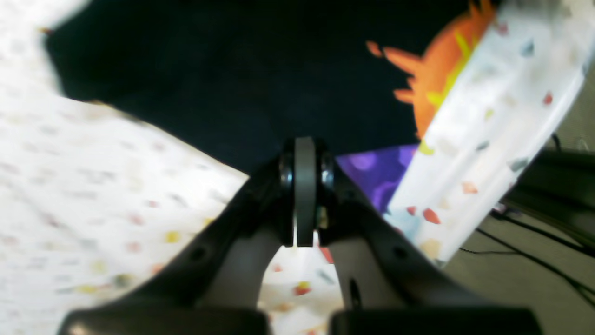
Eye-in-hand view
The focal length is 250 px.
1. I want to know how far the speckled tabletop at pixel x=488, y=134 is from the camera. Measure in metres. Answer in JSON.
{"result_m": 0.151}
2. How far is the speckled tabletop at pixel x=488, y=134 away from the black t-shirt at pixel x=241, y=88, in metres? Answer in JSON.
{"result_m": 0.161}
3. Work out how far the spot at x=52, y=186 is from the spot at x=384, y=318. Measure in metres. Answer in JSON.
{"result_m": 0.269}
4. How much distance separates the camera from the black t-shirt at pixel x=241, y=88, in metres? Answer in JSON.
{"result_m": 0.177}
5. Any idea how far the spot at x=488, y=158 is from the spot at x=293, y=251, in metres? Answer in JSON.
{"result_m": 0.138}
6. What's the camera depth reading for the spot at x=181, y=201, in metres? Answer in JSON.
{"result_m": 0.190}
